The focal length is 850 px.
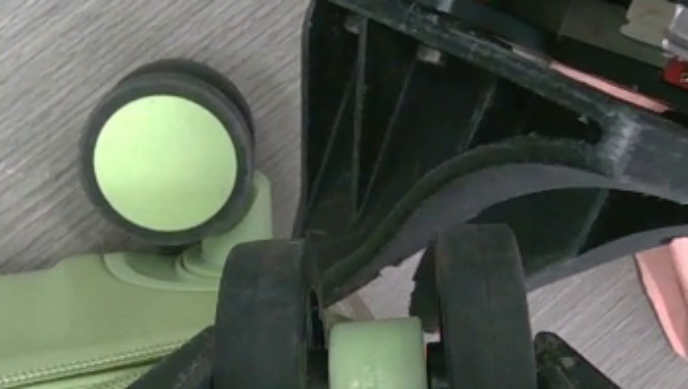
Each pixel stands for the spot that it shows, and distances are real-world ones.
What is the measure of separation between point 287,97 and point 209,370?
221 mm

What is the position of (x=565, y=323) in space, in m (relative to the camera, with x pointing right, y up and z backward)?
(0.111, -0.064, -0.415)

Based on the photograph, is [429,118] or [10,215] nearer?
[429,118]

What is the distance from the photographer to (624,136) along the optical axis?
0.120 meters

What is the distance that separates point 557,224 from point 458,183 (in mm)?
55

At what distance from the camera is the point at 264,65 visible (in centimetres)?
32.9

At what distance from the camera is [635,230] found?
0.185m

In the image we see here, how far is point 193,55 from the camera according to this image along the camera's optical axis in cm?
32.0

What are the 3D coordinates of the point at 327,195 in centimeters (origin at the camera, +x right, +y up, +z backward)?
(-0.4, -0.1, -21.0)

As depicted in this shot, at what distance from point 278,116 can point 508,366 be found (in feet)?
0.736

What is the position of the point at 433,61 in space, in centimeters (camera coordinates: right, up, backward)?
(1.9, 2.7, -17.8)

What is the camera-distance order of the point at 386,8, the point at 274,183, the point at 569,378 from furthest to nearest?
the point at 274,183
the point at 386,8
the point at 569,378

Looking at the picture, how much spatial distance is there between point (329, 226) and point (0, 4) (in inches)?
6.18

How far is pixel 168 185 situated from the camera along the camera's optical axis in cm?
28.0

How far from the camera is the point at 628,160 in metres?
0.121

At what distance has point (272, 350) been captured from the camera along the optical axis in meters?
0.126

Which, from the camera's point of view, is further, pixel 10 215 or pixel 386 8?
pixel 10 215

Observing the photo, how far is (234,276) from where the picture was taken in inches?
5.33

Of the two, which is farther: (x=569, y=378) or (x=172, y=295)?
(x=172, y=295)

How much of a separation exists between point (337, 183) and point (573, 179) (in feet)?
0.275

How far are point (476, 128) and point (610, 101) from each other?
0.043 m

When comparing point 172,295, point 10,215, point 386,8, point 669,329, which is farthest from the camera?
point 669,329

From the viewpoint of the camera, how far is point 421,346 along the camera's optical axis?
13.2 cm
